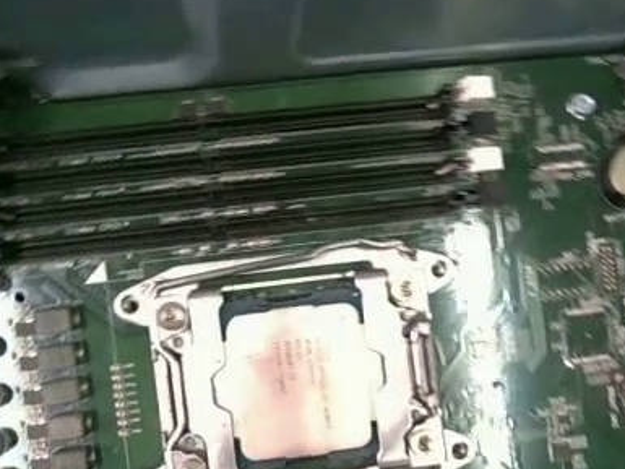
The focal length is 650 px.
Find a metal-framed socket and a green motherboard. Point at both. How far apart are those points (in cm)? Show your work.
Metal-framed socket: pixel (161, 336), depth ≈ 19.0 cm
Green motherboard: pixel (594, 333), depth ≈ 20.5 cm
Offset in the image plane ≈ 13.5 cm
Depth offset = 20.5 - 19.0 = 1.5 cm
Distance = sqrt(offset in the image plane^2 + depth offset^2) = sqrt(13.5^2 + 1.5^2) = 13.6 cm
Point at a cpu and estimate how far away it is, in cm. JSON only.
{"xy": [296, 382], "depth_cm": 19.0}
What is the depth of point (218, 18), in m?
0.161
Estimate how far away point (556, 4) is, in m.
0.172
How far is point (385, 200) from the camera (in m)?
0.198
